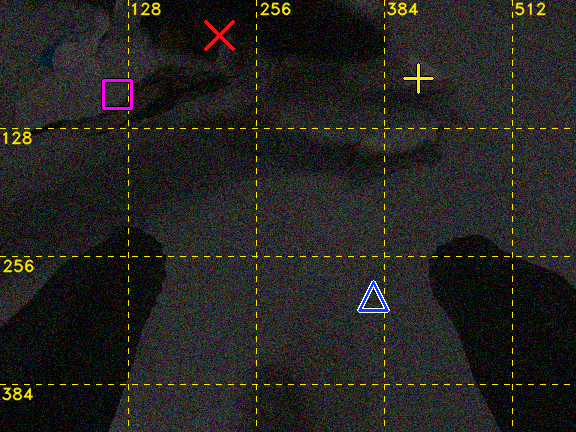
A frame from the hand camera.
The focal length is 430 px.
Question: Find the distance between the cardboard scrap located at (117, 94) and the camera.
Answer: 11.7in

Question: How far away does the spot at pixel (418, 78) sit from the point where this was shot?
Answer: 9.8in

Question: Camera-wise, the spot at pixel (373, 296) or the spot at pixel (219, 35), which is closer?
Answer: the spot at pixel (373, 296)

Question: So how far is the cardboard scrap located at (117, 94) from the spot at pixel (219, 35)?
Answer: 4.9in

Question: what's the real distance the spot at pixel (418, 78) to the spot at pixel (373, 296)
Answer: 5.6in

